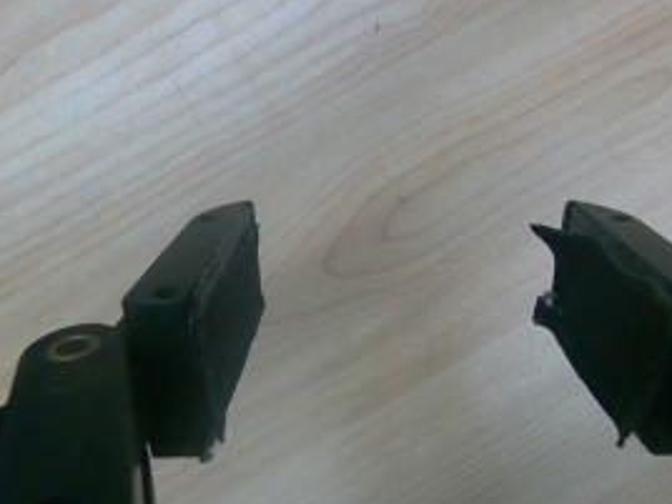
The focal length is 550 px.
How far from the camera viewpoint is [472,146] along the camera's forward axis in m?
0.171

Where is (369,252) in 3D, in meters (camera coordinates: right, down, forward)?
(0.011, 0.000, 0.175)

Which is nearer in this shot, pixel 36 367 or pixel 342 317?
pixel 36 367

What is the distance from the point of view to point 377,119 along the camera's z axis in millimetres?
174

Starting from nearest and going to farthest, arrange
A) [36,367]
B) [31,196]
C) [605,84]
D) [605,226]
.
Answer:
[36,367] → [605,226] → [605,84] → [31,196]

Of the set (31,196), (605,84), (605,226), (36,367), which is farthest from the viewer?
(31,196)

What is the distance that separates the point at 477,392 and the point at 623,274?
0.318 ft

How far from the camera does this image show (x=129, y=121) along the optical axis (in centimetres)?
18.4

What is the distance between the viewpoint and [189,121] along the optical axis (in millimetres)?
181

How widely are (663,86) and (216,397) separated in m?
0.163

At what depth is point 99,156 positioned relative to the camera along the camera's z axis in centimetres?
18.5

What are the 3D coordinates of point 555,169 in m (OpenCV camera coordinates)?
(0.070, -0.026, 0.168)

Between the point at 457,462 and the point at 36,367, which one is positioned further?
the point at 457,462

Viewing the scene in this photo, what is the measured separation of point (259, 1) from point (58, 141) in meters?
0.081

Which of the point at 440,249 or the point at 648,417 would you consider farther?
the point at 440,249

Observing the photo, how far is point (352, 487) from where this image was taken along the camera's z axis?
0.176 meters

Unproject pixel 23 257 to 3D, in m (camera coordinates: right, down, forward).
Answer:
(-0.104, 0.002, 0.188)

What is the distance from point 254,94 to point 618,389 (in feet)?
0.456

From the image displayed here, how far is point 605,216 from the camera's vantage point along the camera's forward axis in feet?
0.322

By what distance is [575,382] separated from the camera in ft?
0.552

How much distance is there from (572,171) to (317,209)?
8.2 cm

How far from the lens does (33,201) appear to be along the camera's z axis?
0.187 meters

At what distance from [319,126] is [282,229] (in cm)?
3.5
